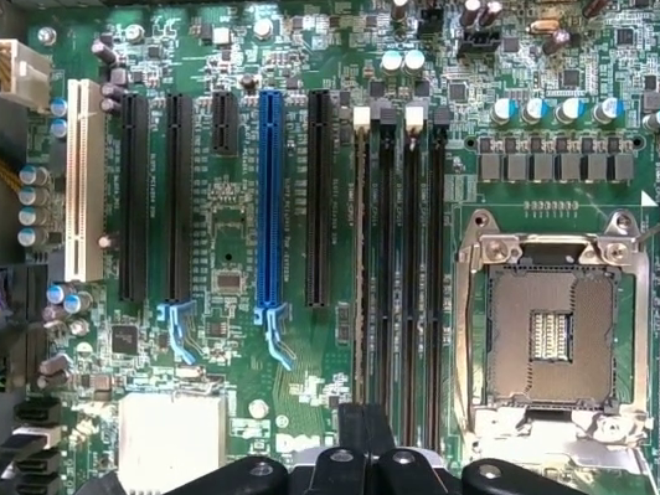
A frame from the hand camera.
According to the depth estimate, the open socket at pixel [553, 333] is 20.2 centimetres from the camera.
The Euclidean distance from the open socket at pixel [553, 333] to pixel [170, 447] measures 16.8 centimetres.
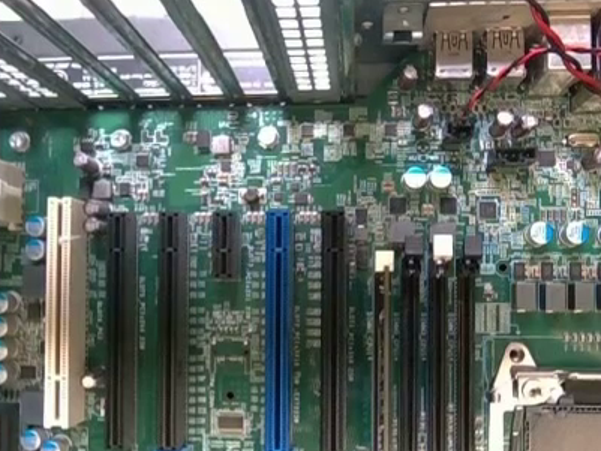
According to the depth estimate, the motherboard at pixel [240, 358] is 22.5 centimetres from the camera.
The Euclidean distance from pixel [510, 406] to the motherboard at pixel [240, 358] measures 10.3 centimetres.
